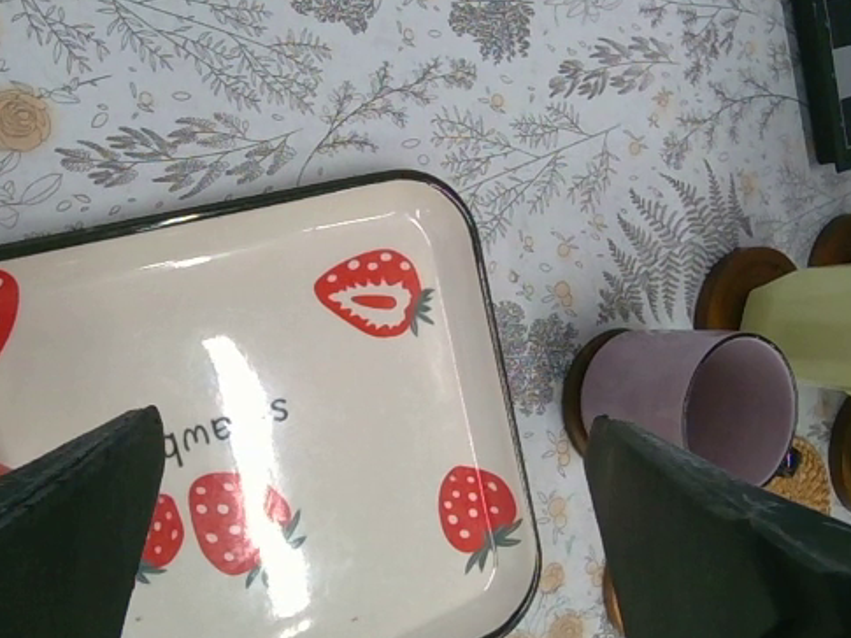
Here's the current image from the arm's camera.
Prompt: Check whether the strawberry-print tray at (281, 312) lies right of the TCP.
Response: no

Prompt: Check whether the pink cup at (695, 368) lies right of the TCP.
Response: yes

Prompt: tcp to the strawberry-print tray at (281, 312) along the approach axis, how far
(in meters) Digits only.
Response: 0.171

